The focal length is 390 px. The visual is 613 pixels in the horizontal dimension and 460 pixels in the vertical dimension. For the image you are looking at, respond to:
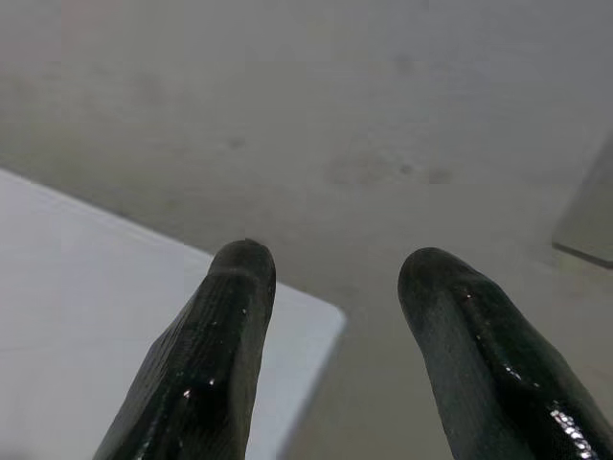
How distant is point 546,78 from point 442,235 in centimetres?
18.7

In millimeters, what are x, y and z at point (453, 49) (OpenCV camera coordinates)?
(144, -183, 388)

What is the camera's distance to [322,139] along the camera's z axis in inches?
17.06

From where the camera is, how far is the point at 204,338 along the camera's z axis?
0.202ft

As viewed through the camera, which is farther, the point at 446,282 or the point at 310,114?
the point at 310,114

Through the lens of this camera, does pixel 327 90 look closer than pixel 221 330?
No

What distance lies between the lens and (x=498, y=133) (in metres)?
0.401

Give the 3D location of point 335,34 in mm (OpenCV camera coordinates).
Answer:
(26, -204, 403)

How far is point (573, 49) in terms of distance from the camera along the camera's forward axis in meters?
0.369

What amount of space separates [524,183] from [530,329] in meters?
0.397

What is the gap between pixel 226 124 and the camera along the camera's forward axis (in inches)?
17.59

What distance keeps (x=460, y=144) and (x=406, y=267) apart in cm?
35.3

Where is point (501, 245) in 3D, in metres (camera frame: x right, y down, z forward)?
(0.212, 0.017, 0.430)

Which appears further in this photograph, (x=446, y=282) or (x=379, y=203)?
(x=379, y=203)

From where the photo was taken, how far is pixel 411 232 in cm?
44.4

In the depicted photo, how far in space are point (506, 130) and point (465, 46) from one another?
9.5 cm

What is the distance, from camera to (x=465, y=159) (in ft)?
1.356

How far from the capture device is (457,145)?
41.1 centimetres

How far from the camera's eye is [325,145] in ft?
1.426

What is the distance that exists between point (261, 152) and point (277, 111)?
0.050 m

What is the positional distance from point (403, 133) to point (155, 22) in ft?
0.992
